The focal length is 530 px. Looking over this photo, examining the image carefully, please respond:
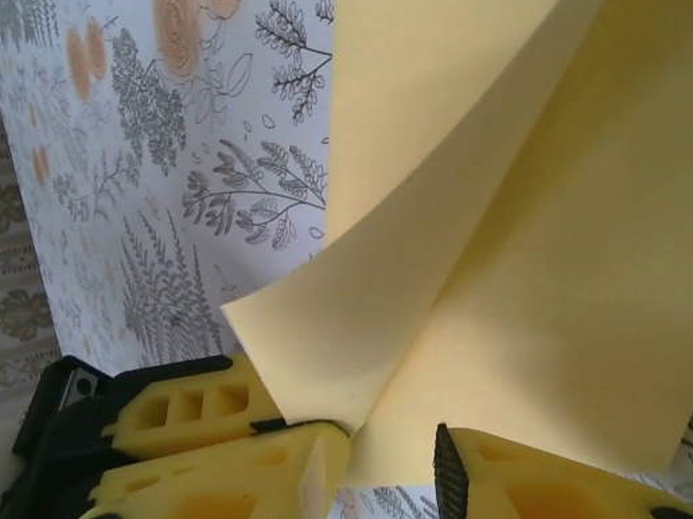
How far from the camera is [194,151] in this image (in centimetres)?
20.4

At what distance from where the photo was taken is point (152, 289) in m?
0.289

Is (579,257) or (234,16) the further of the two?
(234,16)

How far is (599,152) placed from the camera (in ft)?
0.266

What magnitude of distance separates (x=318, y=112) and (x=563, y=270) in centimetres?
7.7

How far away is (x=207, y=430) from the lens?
14.5cm

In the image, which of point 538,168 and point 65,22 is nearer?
point 538,168

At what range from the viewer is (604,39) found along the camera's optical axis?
7.6cm

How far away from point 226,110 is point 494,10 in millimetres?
110

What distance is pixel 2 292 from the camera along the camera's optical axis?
676 millimetres

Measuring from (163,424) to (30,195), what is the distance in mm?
492

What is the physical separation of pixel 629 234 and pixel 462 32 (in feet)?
0.153

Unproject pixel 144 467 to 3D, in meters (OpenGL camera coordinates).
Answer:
(-0.053, -0.054, -0.140)

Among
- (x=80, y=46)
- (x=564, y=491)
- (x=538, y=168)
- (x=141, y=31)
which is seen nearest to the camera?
(x=564, y=491)

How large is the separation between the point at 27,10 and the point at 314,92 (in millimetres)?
346

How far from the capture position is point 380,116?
11.8 cm

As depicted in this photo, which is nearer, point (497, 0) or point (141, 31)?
point (497, 0)

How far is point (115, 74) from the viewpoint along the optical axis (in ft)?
0.847

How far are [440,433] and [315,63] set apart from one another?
94mm

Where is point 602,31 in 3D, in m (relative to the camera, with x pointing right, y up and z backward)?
(0.039, 0.034, -0.076)

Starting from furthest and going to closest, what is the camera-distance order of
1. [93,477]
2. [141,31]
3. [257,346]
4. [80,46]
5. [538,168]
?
[80,46]
[141,31]
[93,477]
[257,346]
[538,168]

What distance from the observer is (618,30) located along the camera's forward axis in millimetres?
74

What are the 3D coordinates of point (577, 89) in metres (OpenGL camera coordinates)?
(0.037, 0.027, -0.081)
